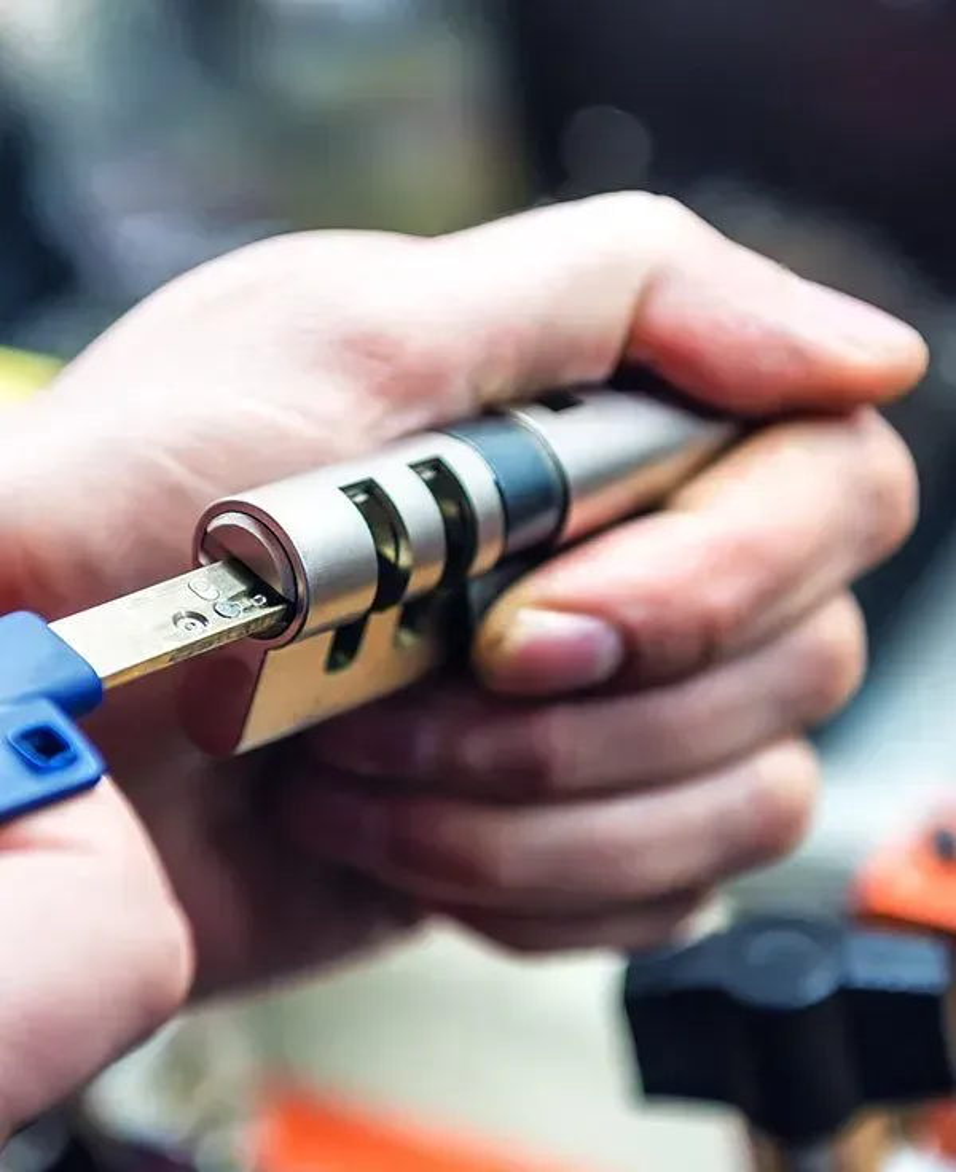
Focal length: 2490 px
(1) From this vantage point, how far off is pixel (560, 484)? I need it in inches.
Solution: ~12.1 inches
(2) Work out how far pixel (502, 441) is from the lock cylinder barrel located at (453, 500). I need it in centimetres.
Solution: ~1.5 centimetres
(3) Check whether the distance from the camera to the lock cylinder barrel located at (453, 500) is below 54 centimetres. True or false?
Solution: True
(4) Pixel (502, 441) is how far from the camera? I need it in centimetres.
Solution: ~30.3 centimetres
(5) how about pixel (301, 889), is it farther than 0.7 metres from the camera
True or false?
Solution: False
